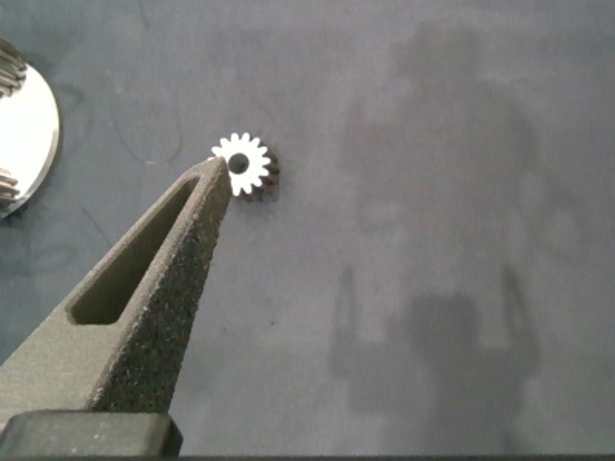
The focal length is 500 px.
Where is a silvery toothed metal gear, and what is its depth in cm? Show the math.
Position in the image: (252, 162)
Edge pixels: (234, 134), (263, 192)
Size in pixels = √((263 - 234)² + (192 - 134)²) = 65 px
True size ≈ 4.3 cm
Depth = focal length · true size / size in pixels = 500 · 4.3 / 65 = 33.1 cm
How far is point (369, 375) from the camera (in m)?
0.32
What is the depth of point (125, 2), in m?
0.38
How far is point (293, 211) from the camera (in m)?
0.35
